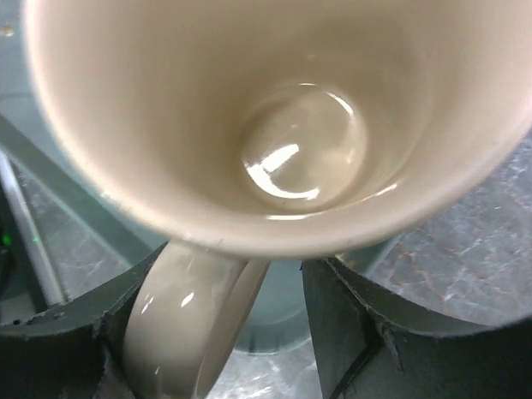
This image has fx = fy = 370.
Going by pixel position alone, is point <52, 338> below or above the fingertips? below
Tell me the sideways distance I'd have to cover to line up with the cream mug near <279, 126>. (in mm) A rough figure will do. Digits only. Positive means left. -19
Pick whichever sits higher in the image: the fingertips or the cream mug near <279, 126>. the cream mug near <279, 126>
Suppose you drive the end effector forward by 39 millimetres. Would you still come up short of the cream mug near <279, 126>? yes
